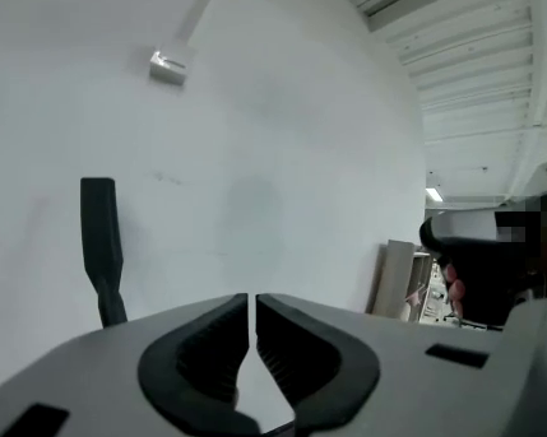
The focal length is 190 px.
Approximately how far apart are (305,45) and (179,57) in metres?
0.546

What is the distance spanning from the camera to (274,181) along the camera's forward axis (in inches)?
21.33

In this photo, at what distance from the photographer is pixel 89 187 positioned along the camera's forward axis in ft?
0.698

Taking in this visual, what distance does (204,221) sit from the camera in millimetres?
432

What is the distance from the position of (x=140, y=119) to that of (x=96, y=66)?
6.80 inches

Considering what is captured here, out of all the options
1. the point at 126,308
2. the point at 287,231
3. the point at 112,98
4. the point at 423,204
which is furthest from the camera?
the point at 423,204

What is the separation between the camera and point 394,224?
110.6 cm

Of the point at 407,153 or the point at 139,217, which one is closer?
the point at 139,217

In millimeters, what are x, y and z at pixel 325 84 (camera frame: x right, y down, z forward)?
(221, -531, 662)

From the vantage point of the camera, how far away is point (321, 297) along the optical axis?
0.715 metres

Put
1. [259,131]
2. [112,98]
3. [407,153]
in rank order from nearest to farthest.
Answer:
[112,98] → [259,131] → [407,153]

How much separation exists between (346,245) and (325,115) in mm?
523

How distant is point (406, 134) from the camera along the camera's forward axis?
125.2cm

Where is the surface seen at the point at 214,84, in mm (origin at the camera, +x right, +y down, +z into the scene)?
(-145, -344, 411)

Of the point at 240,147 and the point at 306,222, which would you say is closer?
the point at 240,147

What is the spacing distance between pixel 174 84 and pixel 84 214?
0.350 metres

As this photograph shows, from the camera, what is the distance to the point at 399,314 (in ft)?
2.718

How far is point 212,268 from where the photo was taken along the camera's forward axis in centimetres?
45.2

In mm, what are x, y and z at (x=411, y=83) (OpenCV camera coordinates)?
(1465, -1355, 1516)

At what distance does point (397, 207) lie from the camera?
44.01 inches

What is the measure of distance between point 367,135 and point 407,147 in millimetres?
680

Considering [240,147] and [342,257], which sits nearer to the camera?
[240,147]

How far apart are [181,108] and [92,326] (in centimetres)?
54.3
